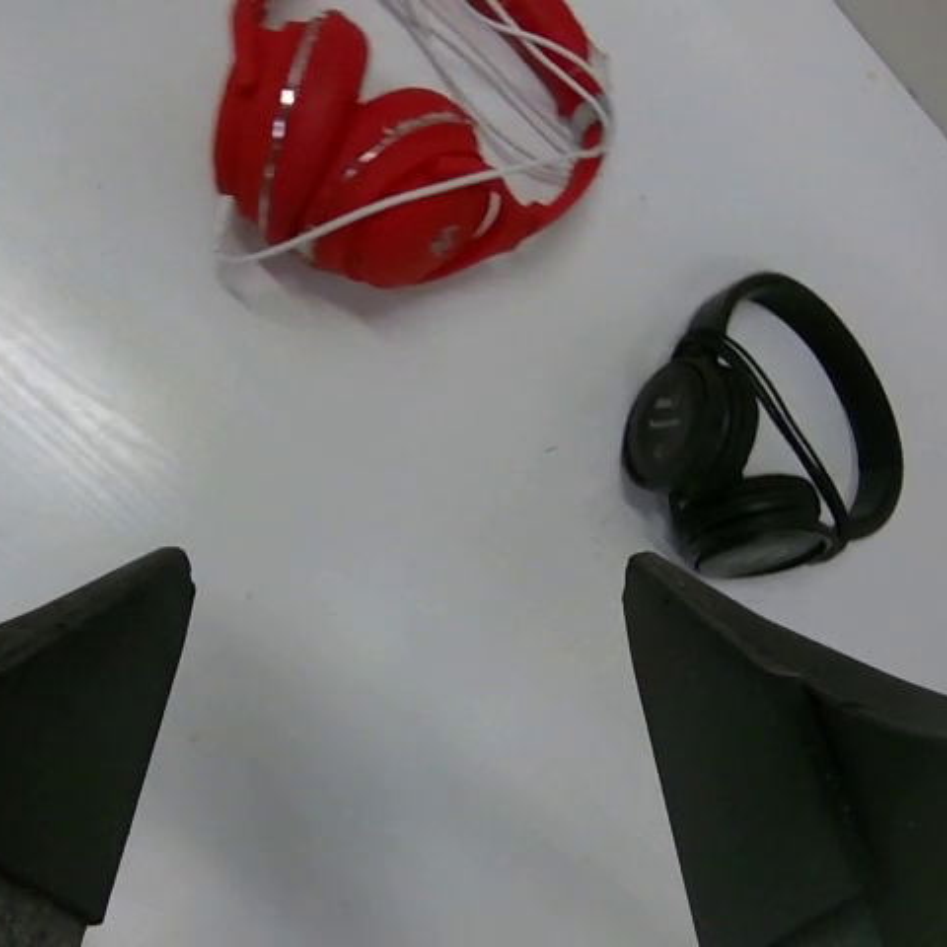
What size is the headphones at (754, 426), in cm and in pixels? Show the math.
Actual size ≈ 12.9 cm
Edge pixels: (687, 329), (840, 550)
Size in the image = sqrt((840 - 687)^2 + (550 - 329)^2) = 269 px
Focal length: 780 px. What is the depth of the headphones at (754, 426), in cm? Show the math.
Distance from the camera = focal length * actual size / size in the image = 780 * 12.9 / 269 = 37.4 cm
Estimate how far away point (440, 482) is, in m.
0.365
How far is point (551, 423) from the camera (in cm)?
38.6
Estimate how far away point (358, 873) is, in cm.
33.6
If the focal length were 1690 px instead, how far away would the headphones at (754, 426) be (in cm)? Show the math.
Distance from the camera = focal length * actual size / size in the image = 1690 * 12.9 / 269 = 81.0 cm
